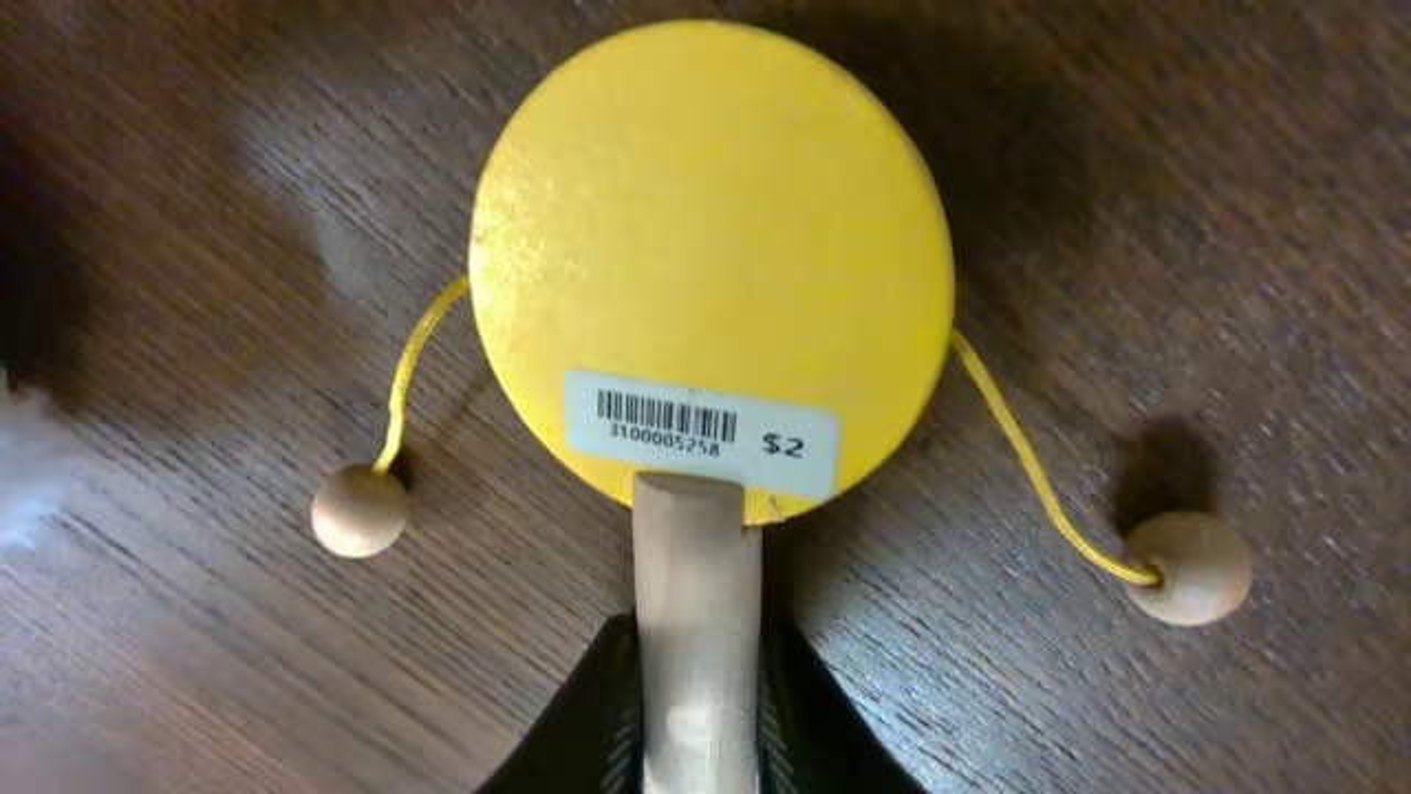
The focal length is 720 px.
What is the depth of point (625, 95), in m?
0.07
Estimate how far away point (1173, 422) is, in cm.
8.0
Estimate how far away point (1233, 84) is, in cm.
6.9
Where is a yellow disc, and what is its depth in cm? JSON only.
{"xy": [713, 241], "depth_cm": 6.9}
